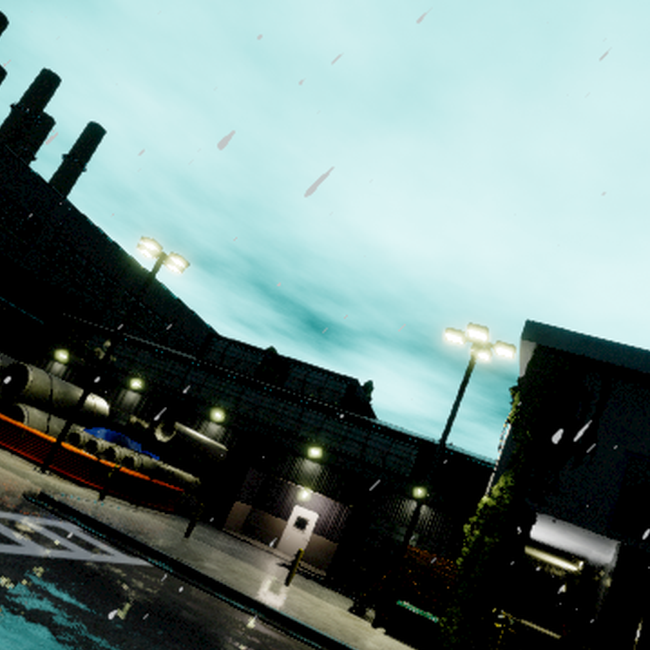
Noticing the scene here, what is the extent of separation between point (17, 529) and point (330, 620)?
8.03 m

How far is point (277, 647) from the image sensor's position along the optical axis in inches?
448

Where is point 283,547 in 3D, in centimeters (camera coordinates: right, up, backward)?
(-204, -1187, -3000)

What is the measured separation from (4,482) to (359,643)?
459 inches

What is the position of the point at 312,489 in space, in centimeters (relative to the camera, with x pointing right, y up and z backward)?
(-48, -830, -2828)

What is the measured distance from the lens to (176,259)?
82.6 feet

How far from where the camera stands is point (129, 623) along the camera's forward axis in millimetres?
9255

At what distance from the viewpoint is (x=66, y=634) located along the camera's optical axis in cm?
778

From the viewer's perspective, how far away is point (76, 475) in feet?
76.1

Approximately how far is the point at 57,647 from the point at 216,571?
349 inches

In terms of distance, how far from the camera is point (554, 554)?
26.3m

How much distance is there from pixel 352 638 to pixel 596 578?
14147mm

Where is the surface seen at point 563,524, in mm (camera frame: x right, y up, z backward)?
(7283, -6089, -16573)

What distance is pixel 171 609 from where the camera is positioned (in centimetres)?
1109

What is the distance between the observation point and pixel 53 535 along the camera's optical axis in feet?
44.3

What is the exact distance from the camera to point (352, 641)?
44.1ft
